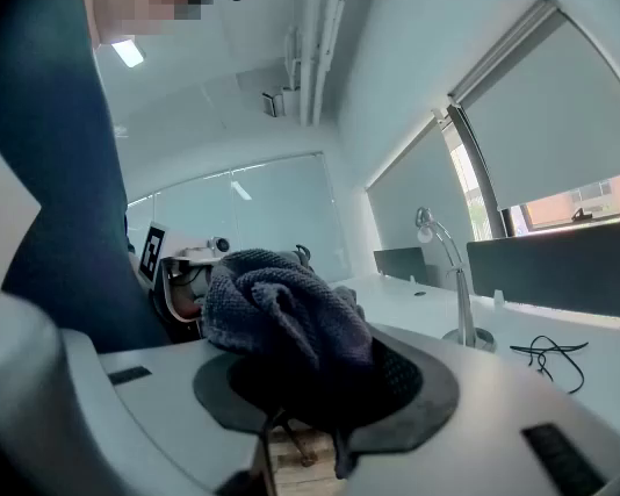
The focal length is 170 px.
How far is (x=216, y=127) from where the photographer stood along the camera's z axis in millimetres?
2049

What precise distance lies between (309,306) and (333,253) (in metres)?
1.937

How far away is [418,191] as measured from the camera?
1.061m

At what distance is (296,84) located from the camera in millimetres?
1646

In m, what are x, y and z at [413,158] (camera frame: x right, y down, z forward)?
(0.726, -0.636, 1.019)

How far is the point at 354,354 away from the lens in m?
0.071

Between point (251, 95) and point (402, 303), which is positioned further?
point (251, 95)

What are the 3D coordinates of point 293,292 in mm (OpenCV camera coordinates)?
(-8, 20, 80)

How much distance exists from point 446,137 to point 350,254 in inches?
58.96

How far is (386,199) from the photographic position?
5.138 ft

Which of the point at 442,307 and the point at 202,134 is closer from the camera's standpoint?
the point at 442,307

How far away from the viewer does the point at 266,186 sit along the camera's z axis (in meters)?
2.028

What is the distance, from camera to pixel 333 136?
202.8 cm

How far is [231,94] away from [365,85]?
2015 mm

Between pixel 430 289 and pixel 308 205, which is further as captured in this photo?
pixel 308 205

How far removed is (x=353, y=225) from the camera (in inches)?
78.86

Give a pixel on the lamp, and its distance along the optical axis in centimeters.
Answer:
[460,284], 34.9 centimeters

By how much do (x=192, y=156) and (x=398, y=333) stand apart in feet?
9.483
